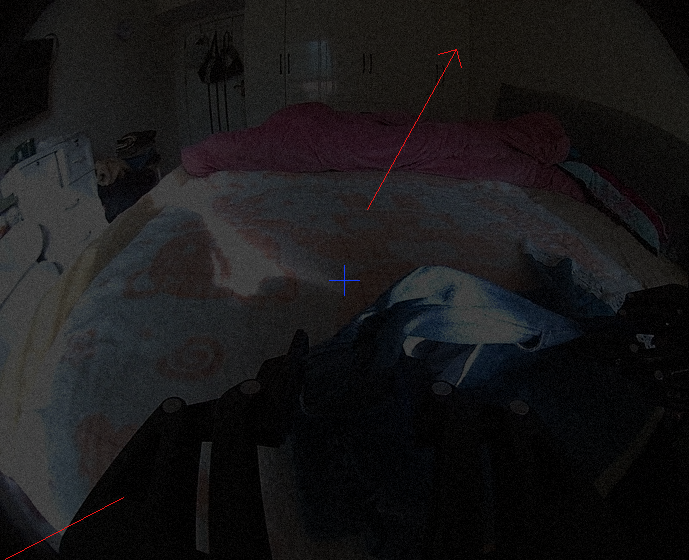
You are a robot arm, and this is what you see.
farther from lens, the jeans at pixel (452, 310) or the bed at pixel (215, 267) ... The bed.
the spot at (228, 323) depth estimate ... 10 inches.
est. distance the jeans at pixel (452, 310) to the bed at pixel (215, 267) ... 12 inches.
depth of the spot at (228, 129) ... 104 inches.
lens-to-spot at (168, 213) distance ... 19 inches.
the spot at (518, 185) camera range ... 31 inches.
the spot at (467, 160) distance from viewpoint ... 30 inches.
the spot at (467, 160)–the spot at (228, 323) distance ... 34 inches.
